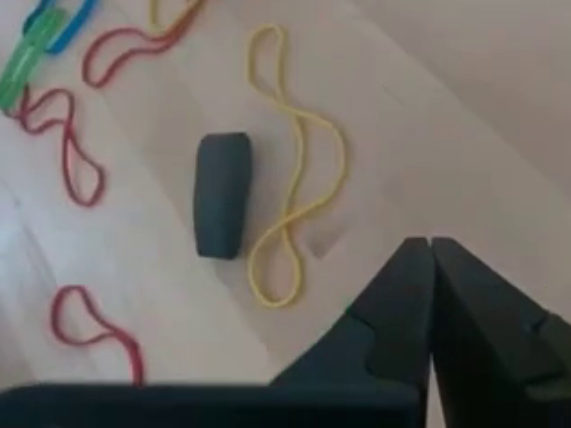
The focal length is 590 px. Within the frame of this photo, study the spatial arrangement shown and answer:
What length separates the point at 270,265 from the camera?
282 mm

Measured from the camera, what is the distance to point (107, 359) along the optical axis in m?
0.338

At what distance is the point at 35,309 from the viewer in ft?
1.250

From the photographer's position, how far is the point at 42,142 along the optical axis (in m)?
0.401

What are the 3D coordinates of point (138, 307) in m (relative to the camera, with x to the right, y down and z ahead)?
(-0.076, 0.048, 0.329)

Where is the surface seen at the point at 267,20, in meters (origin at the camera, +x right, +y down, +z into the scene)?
(-0.009, -0.100, 0.303)

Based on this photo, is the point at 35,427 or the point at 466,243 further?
the point at 466,243

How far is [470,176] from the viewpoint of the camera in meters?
0.229

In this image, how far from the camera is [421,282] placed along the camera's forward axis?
0.288 feet

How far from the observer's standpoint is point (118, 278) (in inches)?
13.46

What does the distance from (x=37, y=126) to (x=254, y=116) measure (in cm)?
18.0

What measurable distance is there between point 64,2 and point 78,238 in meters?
0.162

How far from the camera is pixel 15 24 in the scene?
439mm

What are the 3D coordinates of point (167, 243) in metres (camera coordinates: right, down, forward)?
(-0.060, 0.015, 0.323)

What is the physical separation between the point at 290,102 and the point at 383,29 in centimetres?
5.7

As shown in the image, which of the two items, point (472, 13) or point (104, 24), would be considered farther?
point (104, 24)

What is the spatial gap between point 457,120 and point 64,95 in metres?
0.266

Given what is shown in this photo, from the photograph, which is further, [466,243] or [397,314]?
[466,243]

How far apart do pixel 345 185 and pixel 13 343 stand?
0.801 ft

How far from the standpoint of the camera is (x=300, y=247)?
27.4 centimetres

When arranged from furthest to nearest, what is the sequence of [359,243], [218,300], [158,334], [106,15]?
[106,15] > [158,334] > [218,300] > [359,243]

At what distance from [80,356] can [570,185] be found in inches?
10.81

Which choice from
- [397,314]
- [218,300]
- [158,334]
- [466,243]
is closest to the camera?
[397,314]
